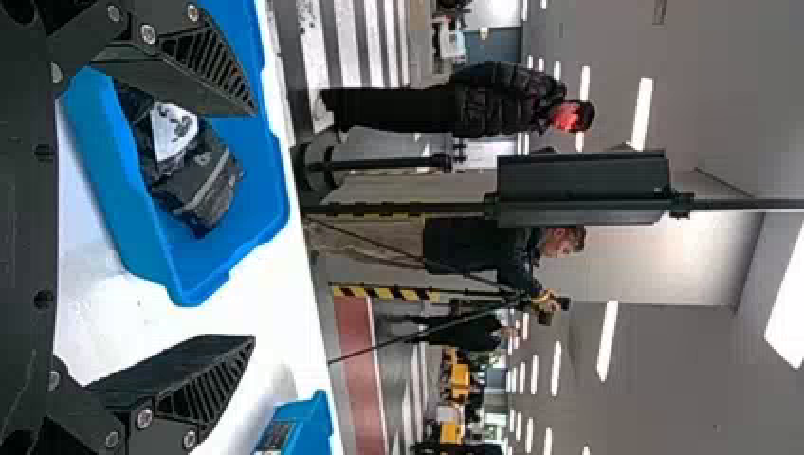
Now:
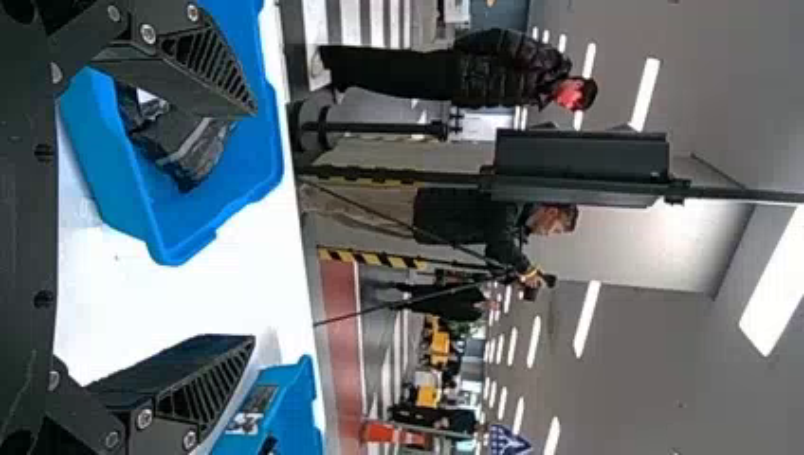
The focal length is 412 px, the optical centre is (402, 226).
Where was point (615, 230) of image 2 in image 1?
[626, 248]
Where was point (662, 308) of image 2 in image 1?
[684, 324]
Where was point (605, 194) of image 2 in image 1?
[610, 213]
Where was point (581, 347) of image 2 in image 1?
[605, 371]
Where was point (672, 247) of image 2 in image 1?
[686, 261]
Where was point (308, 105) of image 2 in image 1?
[313, 146]
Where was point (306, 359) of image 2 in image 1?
[320, 393]
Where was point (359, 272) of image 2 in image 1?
[372, 306]
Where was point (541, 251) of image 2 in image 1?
[553, 274]
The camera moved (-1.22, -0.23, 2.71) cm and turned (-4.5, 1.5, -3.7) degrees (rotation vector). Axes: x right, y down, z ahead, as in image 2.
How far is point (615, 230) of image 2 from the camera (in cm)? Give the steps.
In image 1: (626, 248)
Lens distortion: small
With the camera's turn undone = (626, 248) rotated by (4.5, -1.5, 3.7) degrees = (611, 229)
Shift in x = 611 − 615 = -4 px, too small to triangulate
Depth ≈ 261.3 cm
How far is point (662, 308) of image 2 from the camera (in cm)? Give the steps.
In image 1: (684, 324)
Lens distortion: small
With the camera's turn undone = (684, 324) rotated by (4.5, -1.5, 3.7) degrees = (658, 306)
Shift in x = 658 − 662 = -4 px, too small to triangulate
Depth ≈ 334.0 cm
